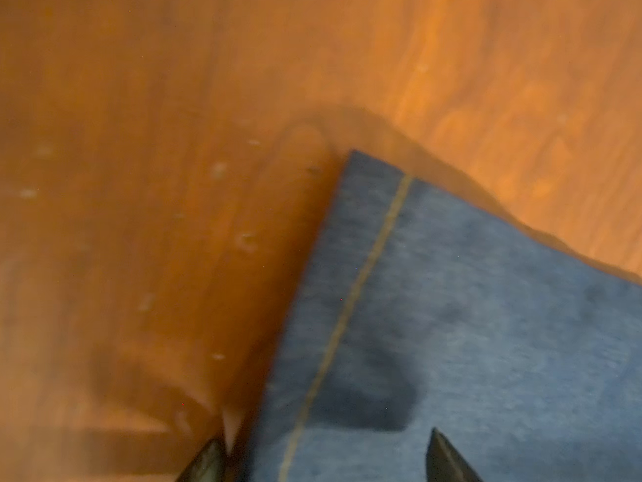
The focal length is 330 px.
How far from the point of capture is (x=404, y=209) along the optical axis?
0.090 meters

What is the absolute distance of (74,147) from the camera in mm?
67

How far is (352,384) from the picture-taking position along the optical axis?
0.096 m

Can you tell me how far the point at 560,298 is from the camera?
0.375ft

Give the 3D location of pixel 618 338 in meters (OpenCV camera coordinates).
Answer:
(0.118, 0.036, 0.126)

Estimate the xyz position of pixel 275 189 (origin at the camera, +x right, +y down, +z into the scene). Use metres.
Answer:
(-0.011, -0.011, 0.080)

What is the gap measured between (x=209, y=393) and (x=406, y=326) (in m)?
0.058

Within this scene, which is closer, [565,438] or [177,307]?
[177,307]

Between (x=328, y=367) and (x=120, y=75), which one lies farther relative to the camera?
(x=328, y=367)

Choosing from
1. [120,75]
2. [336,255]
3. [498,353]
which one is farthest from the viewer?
[498,353]

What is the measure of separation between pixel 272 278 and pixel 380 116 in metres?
0.047

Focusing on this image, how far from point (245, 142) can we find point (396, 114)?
3.8cm

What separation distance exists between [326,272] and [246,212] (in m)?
0.025

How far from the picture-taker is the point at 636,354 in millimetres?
131

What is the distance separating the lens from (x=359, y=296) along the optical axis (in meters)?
0.092

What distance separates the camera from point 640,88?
0.107 metres

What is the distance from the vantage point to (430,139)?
89 millimetres

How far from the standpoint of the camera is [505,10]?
0.087m

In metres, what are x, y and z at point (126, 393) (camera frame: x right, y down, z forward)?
(-0.048, 0.035, 0.081)

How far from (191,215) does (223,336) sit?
0.030 metres

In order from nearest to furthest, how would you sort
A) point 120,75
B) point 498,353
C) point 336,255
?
point 120,75
point 336,255
point 498,353

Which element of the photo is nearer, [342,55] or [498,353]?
[342,55]

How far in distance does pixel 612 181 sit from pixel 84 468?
0.180 meters
